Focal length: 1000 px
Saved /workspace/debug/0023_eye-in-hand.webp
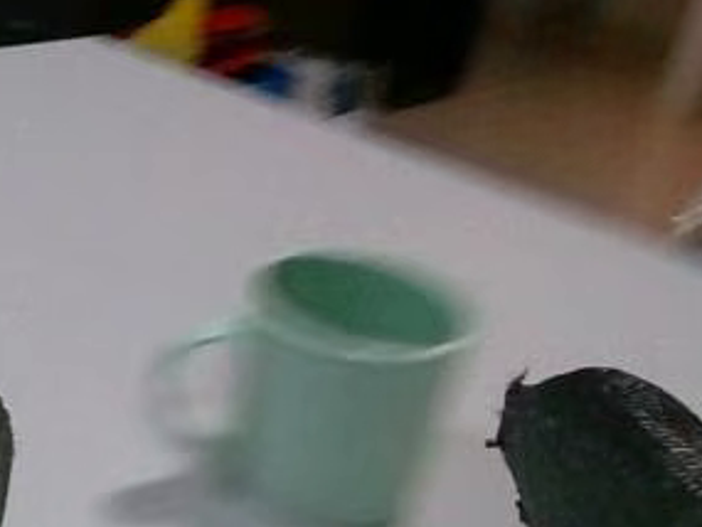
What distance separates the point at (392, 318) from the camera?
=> 40.5 centimetres.
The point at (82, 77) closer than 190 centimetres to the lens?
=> Yes.
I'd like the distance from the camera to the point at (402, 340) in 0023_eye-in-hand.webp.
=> 40.5 centimetres.
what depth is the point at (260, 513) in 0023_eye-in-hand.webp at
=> 36.3 centimetres.
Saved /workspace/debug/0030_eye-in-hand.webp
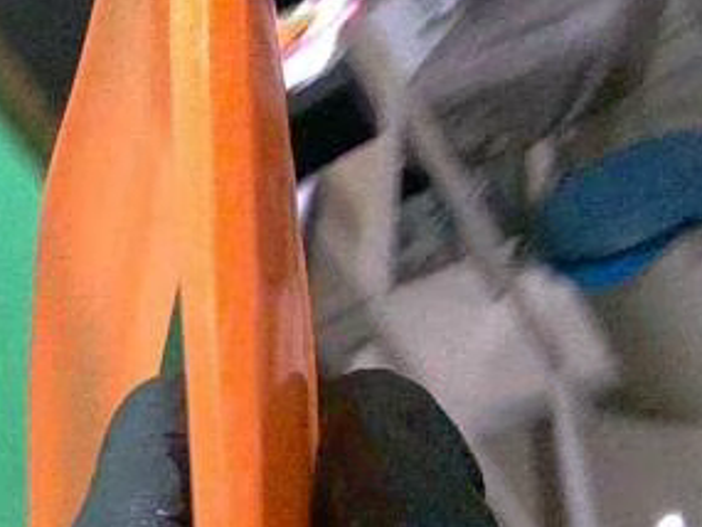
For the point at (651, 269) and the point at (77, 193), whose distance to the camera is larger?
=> The point at (651, 269).
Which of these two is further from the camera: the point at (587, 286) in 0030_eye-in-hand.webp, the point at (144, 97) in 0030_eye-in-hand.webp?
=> The point at (587, 286) in 0030_eye-in-hand.webp.
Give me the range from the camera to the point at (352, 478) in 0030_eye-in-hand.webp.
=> 7.4 centimetres.
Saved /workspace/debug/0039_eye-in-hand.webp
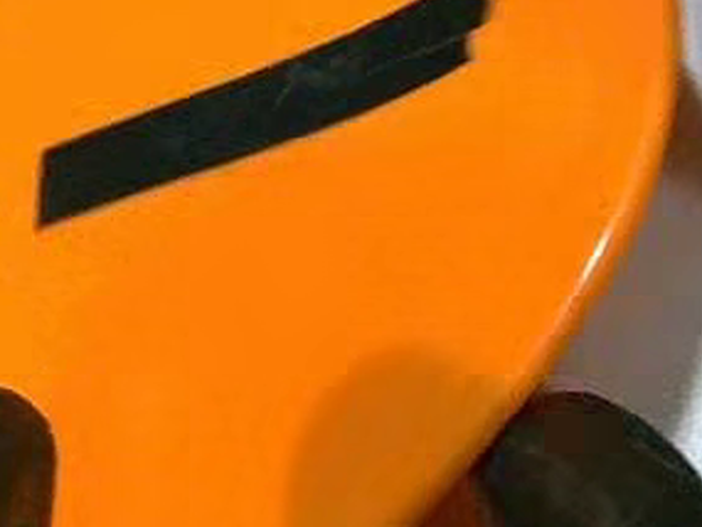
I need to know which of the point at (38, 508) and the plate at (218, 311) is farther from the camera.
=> The plate at (218, 311).
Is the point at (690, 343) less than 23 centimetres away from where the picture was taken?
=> Yes.
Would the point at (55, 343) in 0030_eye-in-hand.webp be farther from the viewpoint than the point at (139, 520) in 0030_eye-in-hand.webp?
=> Yes.
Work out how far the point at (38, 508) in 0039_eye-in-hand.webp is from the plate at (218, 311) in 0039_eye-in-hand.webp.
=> 5.0 centimetres.
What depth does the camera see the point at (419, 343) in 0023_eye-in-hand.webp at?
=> 40.2 centimetres.
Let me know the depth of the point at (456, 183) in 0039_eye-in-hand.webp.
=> 12.1 centimetres.
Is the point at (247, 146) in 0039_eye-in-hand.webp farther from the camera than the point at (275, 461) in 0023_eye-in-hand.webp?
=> No.
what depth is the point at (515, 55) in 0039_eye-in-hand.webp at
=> 12.6 centimetres.
